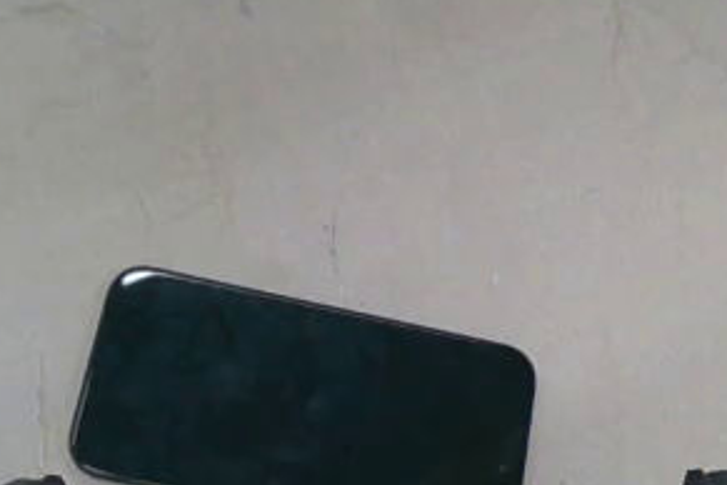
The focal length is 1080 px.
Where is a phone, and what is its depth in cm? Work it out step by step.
Pixel: (268, 403)
Endpoints: (92, 365), (526, 458)
Apparent span = √((526 - 92)² + (458 - 365)²) = 444 px
Physical span ≈ 14.6 cm
Depth = focal length · physical span / apparent span = 1080 · 14.6 / 444 = 35.5 cm
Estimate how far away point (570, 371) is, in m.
0.39
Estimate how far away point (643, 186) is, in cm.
41.3
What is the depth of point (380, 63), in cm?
40.0
